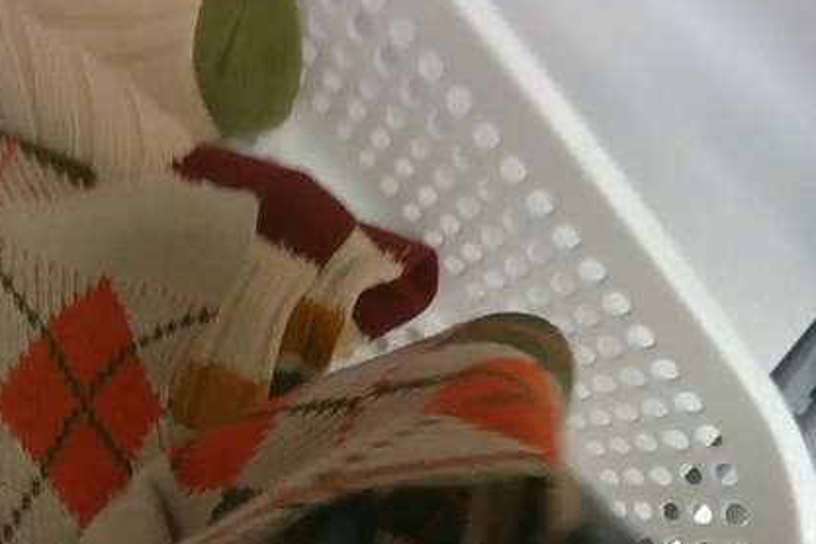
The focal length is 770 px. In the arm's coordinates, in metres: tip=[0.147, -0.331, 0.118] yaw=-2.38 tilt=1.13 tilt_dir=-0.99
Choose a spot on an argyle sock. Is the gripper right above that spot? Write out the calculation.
Argyle sock: pixel (445, 425)
Spot straight below the gripper: (458, 484)
Error right in the picture: about -0.012 m
Error up in the picture: about 0.006 m
Picture right, in the arm's axes = (cos(yaw), sin(yaw)) = (cos(-2.38), sin(-2.38)) = (-0.724, -0.690)
Picture up, in the arm's axes = (-sin(yaw), cos(yaw)) = (0.690, -0.724)
Move = error right * picture right + error up * picture up = -0.012 * (-0.724, -0.690) + 0.006 * (0.690, -0.724) = (0.013, 0.004) m
Goal = tip + move = (0.147, -0.331) + (0.013, 0.004) = (0.160, -0.327) m
Length of the move = sqrt(0.013^2 + 0.004^2) = 0.014 m
Lined up (within 0.02 m)? 0.014 < 0.02, so yes
